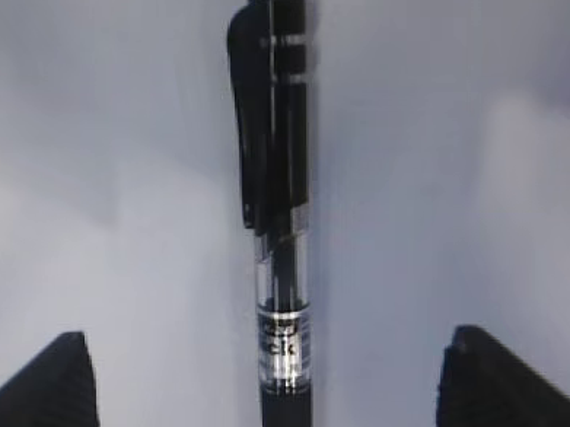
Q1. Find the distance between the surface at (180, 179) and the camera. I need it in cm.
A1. Around 15.9 cm.

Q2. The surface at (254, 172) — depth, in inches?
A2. Around 5.8 in.

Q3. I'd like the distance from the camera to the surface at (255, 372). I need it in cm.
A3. Around 17.0 cm.

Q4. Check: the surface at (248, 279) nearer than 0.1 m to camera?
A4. No.

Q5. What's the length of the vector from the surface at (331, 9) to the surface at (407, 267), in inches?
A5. Around 2.3 in.

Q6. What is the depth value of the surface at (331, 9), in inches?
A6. Around 5.7 in.

